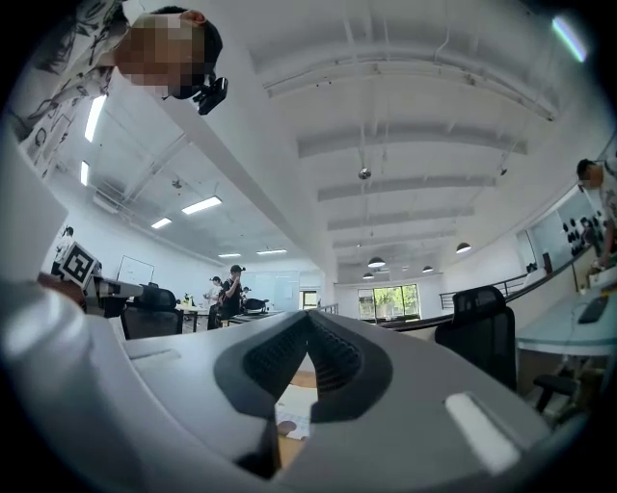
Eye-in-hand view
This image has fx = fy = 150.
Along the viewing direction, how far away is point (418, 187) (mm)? 3028 millimetres
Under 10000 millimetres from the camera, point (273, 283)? Yes
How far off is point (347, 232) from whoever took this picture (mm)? 5142 millimetres
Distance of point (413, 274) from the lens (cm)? 533.1 centimetres
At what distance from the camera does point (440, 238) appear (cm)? 459.4 centimetres
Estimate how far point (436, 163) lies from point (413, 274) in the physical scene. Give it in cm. 456.8 centimetres
